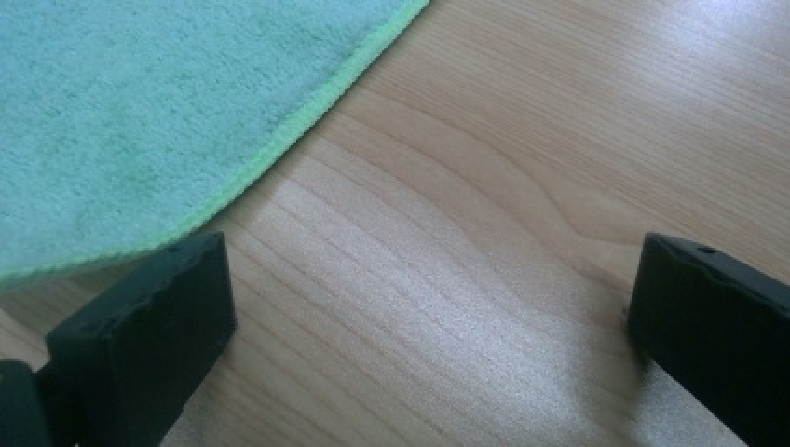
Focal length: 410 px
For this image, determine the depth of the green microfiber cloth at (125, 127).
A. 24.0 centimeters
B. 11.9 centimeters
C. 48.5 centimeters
B
